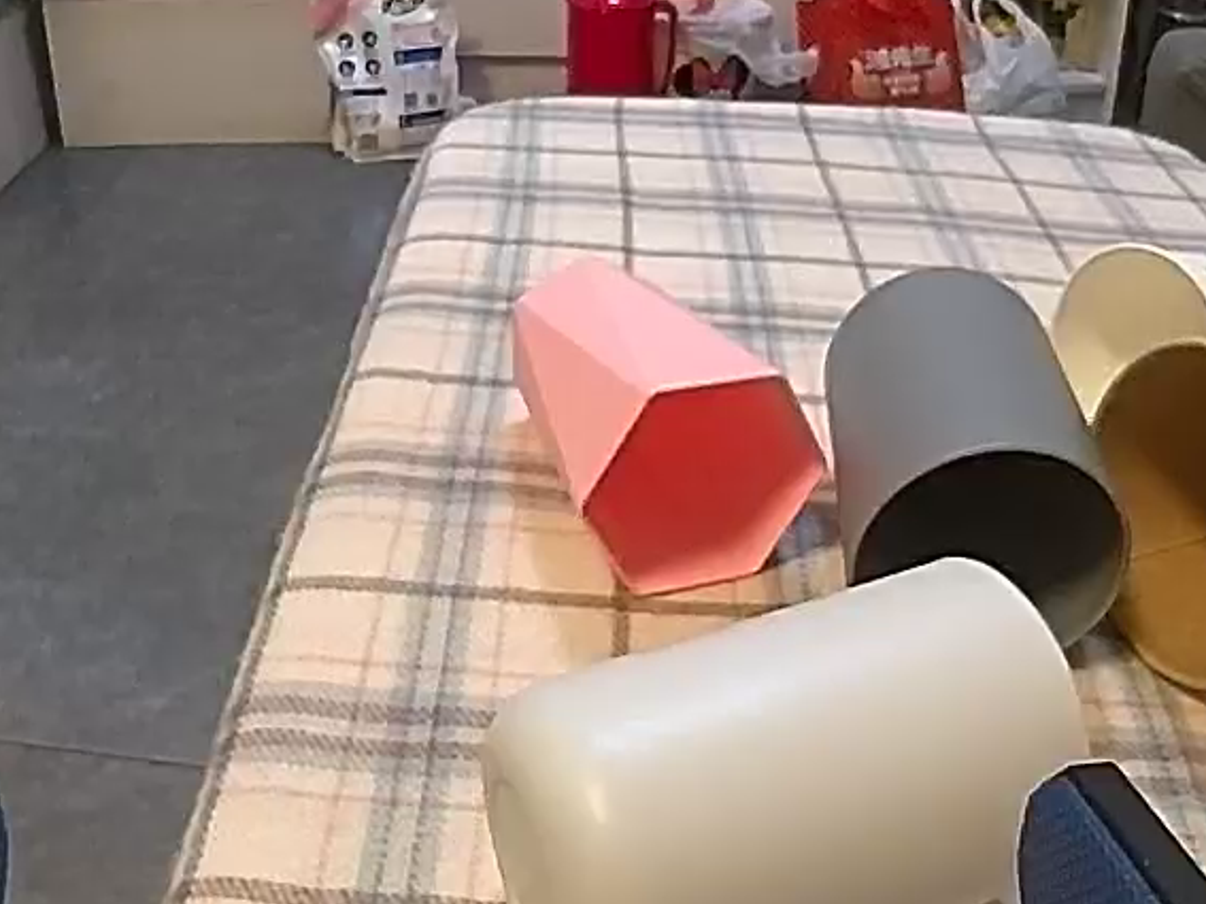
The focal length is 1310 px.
> Which half of the photo should I crop off to keep the grey cup at (964,443), left or right?
left
> Assuming x increases rightward, does the grey cup at (964,443) have a larger x-coordinate than the image's centre pixel?
yes
